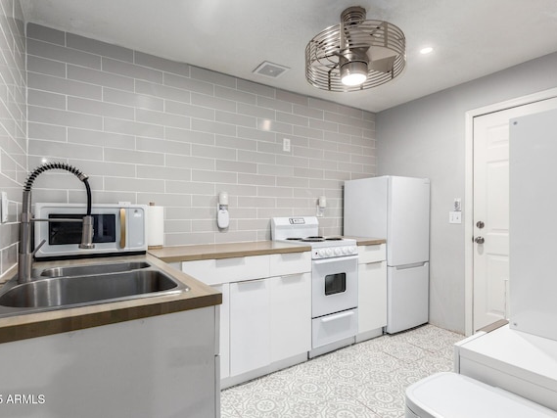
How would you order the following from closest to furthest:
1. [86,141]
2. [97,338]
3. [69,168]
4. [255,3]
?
1. [97,338]
2. [69,168]
3. [255,3]
4. [86,141]

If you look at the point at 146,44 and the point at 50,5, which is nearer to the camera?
the point at 50,5

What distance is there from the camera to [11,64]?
1.55 m

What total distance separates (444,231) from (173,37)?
2856mm

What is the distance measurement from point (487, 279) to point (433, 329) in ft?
2.34

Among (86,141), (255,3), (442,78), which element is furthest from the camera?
(442,78)

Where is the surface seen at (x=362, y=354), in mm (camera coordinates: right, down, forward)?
(685, 1183, 2604)

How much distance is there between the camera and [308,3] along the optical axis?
6.00 feet

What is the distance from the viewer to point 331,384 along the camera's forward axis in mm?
2167

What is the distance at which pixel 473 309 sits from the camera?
2888 mm

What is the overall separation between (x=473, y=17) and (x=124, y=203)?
2.49 meters

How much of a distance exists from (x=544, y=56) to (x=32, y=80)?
3.60 metres

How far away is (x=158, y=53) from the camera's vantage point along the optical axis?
245 cm

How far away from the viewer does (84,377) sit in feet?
2.83

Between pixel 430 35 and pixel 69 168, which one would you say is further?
pixel 430 35

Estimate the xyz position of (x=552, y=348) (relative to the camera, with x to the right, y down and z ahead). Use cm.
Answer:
(93, 48, 107)

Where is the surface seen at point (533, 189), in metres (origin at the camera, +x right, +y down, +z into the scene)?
(0.95, -0.07, 1.17)

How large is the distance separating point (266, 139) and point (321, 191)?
0.81m

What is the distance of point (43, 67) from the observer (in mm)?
2103

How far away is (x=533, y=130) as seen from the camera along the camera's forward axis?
1169mm

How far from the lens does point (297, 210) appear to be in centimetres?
320

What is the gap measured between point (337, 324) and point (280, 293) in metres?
0.65
